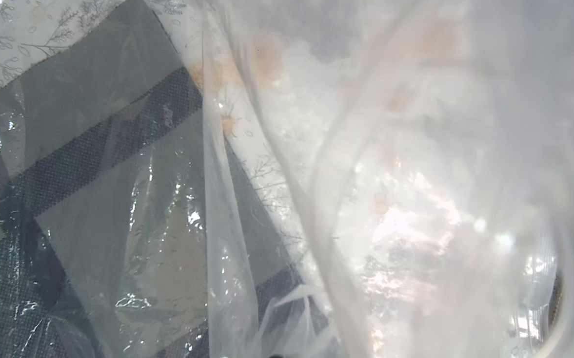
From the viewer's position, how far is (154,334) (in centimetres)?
23.4

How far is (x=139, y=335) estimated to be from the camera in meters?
0.23

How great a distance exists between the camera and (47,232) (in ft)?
0.78

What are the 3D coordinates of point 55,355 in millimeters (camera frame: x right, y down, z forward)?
(-166, 119, 230)

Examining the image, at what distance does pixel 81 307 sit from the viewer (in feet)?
0.77

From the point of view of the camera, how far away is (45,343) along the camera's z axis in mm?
230

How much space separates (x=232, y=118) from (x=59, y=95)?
5.25 inches

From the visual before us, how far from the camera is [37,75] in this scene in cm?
25.0

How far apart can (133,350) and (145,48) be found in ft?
0.70

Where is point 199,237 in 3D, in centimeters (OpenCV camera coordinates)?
(-6.6, 4.1, 24.3)

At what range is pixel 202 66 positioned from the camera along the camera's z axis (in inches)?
10.18

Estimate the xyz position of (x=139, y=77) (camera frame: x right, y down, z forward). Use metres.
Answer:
(-0.115, -0.074, 0.254)

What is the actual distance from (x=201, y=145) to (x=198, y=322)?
0.403ft

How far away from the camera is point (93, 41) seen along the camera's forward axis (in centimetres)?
25.5

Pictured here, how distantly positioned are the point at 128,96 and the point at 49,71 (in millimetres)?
64

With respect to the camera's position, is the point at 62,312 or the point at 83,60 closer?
the point at 62,312

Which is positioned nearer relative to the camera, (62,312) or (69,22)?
(62,312)

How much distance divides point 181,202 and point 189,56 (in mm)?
108

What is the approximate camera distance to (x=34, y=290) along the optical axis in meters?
0.23
